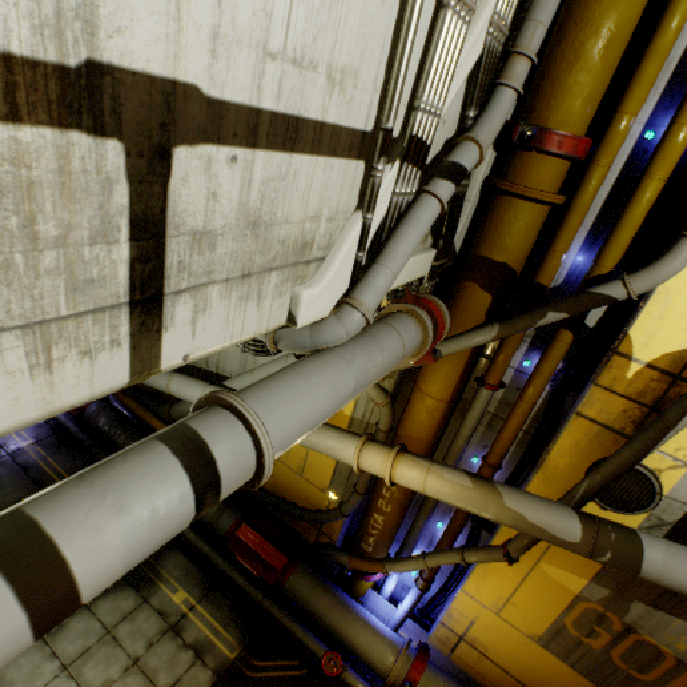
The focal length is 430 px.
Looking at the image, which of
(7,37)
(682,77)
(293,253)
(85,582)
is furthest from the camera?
(682,77)

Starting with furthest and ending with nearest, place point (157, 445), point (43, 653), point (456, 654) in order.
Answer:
1. point (456, 654)
2. point (43, 653)
3. point (157, 445)

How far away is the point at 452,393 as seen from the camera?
6.45 metres

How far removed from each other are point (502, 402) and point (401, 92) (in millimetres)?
5087

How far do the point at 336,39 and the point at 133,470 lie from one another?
7.96 ft

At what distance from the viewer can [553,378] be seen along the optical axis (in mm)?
6192

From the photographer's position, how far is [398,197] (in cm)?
350

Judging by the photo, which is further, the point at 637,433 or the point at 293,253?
the point at 637,433

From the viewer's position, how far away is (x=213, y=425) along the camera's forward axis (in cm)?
226

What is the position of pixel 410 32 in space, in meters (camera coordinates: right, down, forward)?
(0.40, -1.87, 2.67)

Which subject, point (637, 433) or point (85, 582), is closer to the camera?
point (85, 582)

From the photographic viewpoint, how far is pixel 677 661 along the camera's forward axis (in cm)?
599

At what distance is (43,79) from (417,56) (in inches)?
102

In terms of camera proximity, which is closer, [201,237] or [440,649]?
[201,237]

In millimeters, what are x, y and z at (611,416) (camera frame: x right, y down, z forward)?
(3381, 933, 5573)

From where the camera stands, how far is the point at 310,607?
26.2 ft

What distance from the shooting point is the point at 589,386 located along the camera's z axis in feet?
18.6

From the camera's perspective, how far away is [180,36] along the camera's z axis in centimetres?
161

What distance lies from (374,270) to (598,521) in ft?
13.4

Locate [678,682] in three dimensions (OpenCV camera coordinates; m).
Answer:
(4.66, 4.74, 6.07)

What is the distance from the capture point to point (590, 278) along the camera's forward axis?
210 inches

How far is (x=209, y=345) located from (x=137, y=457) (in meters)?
0.80

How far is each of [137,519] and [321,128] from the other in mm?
2294
